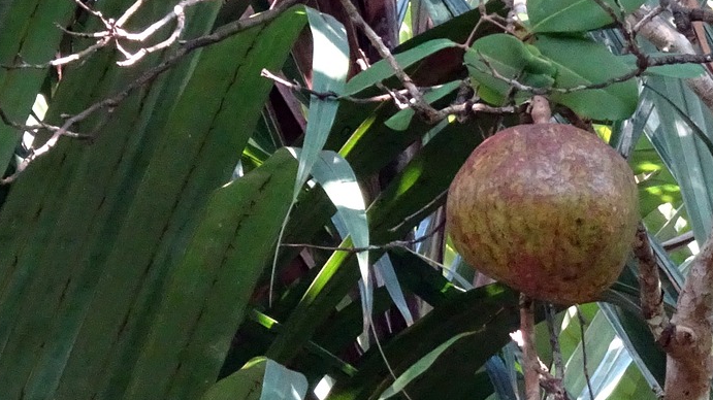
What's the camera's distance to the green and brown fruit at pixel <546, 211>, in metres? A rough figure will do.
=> 1.04 metres
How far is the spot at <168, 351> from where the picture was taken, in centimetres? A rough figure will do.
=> 143 centimetres
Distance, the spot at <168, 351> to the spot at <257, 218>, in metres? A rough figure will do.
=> 0.12 metres
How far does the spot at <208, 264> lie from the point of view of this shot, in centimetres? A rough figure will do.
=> 140 centimetres
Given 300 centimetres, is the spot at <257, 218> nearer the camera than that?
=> yes
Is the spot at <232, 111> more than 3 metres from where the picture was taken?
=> no
